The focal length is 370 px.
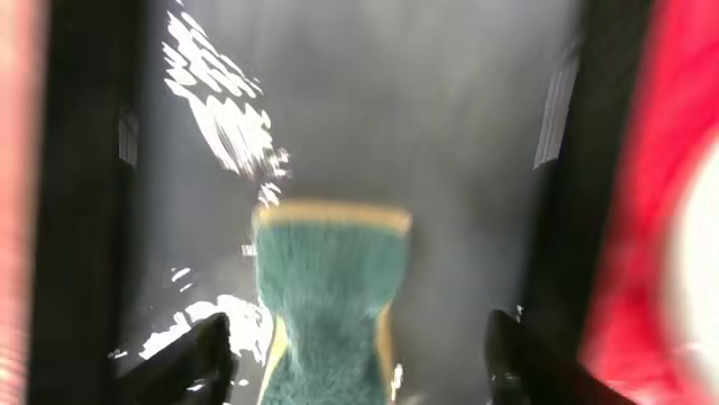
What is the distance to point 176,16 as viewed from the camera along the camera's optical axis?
0.485 feet

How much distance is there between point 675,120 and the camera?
0.147 meters

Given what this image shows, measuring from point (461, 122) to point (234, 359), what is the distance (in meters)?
0.142

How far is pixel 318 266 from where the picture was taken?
13.0 cm

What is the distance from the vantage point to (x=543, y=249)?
0.150m

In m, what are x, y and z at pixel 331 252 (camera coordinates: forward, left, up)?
(0.129, 0.010, -0.017)

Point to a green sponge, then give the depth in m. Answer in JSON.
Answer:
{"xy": [327, 298], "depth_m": 0.131}

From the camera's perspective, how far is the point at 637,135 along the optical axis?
14.8 cm

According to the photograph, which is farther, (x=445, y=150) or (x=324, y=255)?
(x=445, y=150)

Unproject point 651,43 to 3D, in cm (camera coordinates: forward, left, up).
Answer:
(14.4, -11.6, 6.4)

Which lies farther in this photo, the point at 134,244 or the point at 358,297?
the point at 134,244

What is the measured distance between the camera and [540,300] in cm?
14.3

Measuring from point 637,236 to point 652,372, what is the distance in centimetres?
6.2

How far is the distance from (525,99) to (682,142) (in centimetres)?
6.7

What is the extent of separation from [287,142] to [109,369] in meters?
0.130

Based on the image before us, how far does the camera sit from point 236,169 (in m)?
0.153

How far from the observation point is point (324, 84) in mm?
149
